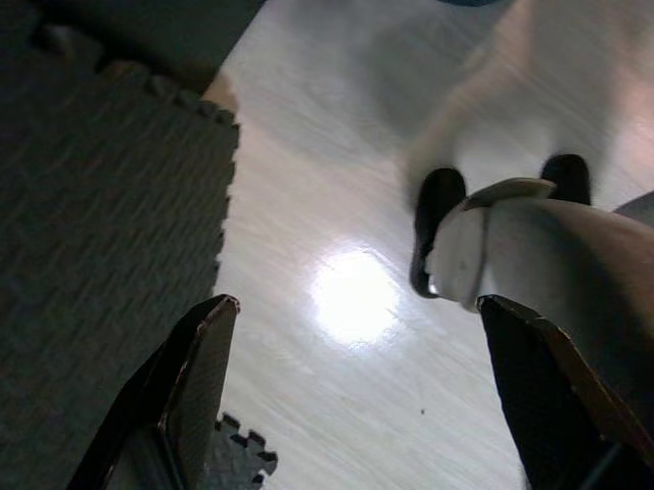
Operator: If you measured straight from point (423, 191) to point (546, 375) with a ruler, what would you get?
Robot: 21.5 in
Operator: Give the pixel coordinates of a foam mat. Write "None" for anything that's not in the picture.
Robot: (101, 234)
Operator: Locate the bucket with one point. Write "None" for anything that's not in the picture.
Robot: None
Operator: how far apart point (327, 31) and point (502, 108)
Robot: 10.4 in
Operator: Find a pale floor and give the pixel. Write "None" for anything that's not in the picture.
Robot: (337, 184)
